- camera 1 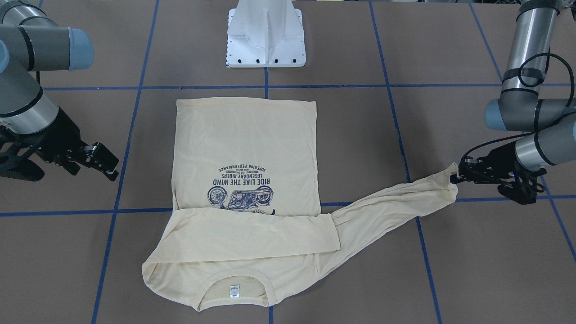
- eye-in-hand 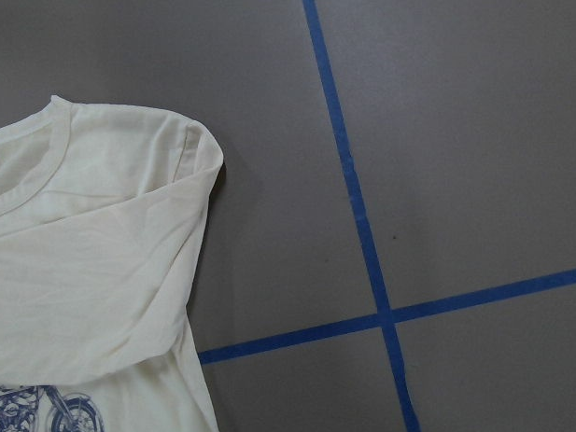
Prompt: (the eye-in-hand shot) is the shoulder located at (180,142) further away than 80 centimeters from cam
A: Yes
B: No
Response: B: No

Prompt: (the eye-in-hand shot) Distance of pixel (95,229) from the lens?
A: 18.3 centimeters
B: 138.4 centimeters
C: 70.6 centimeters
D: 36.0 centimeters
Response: D: 36.0 centimeters

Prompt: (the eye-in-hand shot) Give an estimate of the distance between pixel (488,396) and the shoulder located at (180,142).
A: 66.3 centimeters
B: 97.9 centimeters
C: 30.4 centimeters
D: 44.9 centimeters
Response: C: 30.4 centimeters

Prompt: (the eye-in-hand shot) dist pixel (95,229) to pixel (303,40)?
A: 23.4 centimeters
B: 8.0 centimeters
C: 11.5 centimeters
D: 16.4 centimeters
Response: A: 23.4 centimeters

